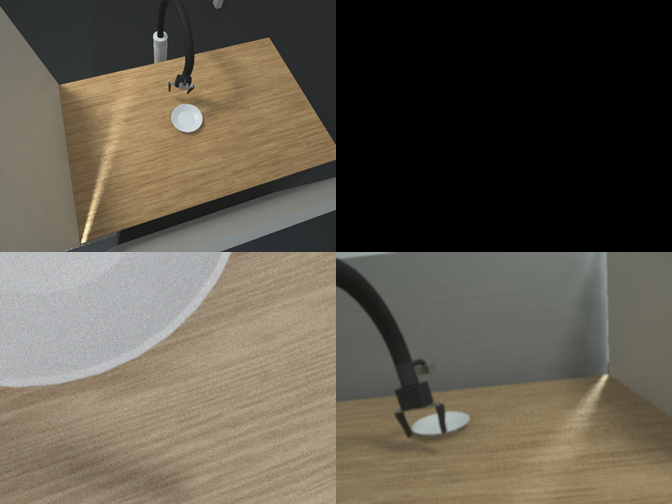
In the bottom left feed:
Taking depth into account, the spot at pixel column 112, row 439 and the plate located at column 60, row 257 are 7.6 cm apart.
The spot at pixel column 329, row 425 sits 19.4 cm from the camera.
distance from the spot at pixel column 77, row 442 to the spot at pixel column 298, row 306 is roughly 11.1 cm
